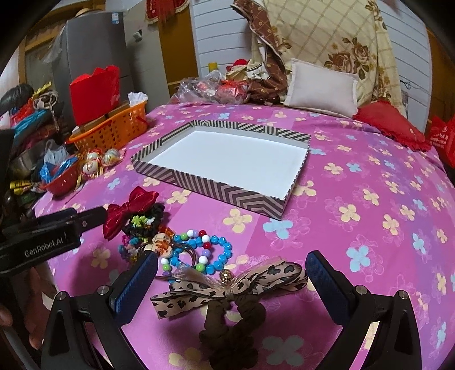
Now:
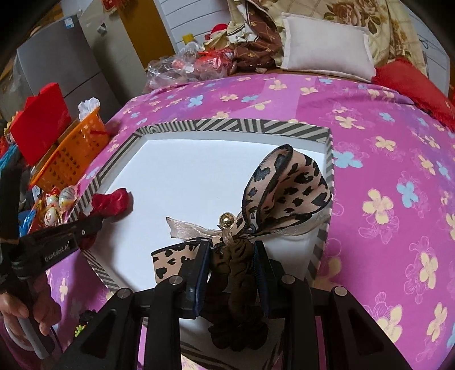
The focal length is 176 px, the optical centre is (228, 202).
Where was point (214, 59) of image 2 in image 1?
[233, 88]
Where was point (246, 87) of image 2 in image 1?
[259, 113]
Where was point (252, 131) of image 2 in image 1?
[270, 133]
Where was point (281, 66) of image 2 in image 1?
[284, 102]
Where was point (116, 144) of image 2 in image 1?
[156, 132]
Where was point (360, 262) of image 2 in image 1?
[323, 184]
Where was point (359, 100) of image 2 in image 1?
[333, 127]
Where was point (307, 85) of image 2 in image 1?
[300, 116]
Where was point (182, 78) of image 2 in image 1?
[203, 99]
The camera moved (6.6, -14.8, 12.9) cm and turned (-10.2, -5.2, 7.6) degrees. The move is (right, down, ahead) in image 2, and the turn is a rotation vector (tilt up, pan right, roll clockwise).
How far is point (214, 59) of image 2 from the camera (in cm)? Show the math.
Match in image 1: (233, 88)
Lens distortion: too large to triangulate
Depth ≈ 56.8 cm
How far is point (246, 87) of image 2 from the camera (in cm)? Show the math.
Match in image 1: (259, 113)
Lens distortion: too large to triangulate
Depth ≈ 37.4 cm
